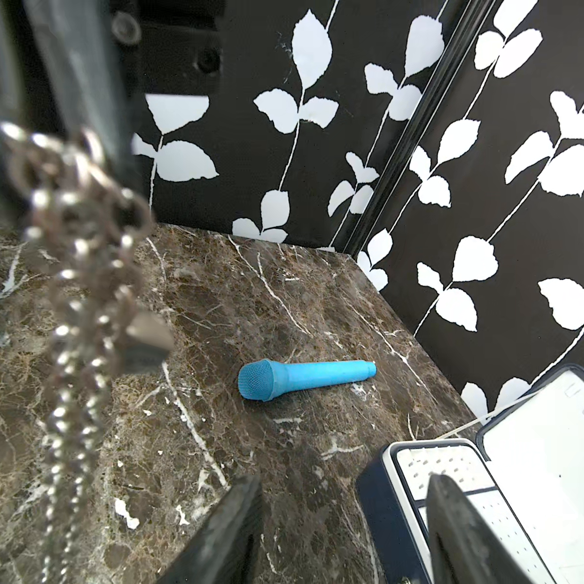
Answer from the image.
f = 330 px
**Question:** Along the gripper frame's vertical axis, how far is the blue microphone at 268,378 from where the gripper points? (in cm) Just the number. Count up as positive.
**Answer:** -16.9

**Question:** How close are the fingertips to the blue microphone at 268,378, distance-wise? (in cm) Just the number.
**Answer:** 31.8

